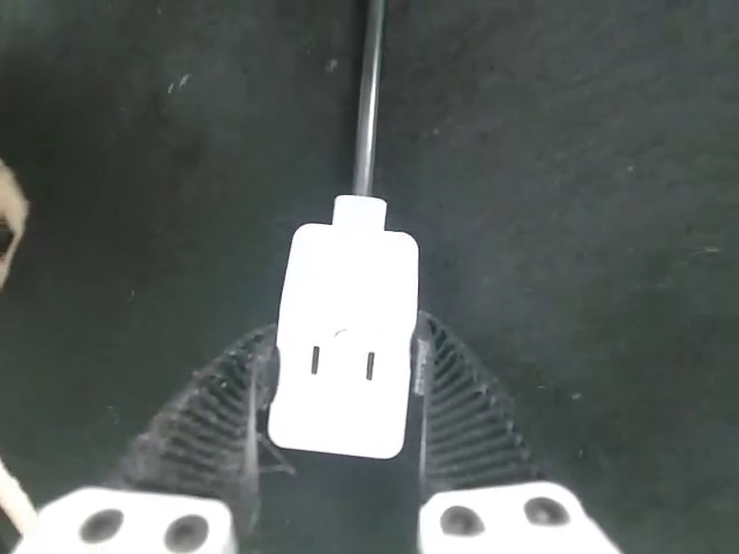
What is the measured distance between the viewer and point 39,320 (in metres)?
0.149

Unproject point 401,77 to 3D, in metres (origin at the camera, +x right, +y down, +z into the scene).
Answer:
(0.011, -0.053, 0.146)

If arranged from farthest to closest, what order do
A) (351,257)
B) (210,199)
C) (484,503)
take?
(210,199), (351,257), (484,503)

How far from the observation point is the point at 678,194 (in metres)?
0.152

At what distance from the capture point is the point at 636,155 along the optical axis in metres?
0.151

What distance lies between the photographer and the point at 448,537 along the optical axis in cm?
7.3

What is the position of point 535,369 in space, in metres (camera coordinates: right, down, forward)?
(0.051, 0.030, 0.156)

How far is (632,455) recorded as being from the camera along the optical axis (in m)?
0.160

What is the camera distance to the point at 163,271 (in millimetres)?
149

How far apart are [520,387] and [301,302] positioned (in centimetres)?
7.4

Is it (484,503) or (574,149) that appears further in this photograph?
(574,149)

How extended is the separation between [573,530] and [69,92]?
0.505 feet

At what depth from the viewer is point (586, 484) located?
0.161m

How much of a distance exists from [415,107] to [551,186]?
45 mm

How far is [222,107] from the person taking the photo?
145 mm

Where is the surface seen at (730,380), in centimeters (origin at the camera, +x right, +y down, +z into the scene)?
(11.1, 3.3, 15.9)

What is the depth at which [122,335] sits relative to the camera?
0.493 feet

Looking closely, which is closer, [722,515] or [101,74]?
[101,74]

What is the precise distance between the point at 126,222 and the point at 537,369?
126 mm

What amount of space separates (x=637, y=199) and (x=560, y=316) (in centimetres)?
4.0

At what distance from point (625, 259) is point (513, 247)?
33mm

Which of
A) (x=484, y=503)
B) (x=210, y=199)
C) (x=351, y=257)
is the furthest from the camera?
(x=210, y=199)

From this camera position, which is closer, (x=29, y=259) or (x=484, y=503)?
(x=484, y=503)
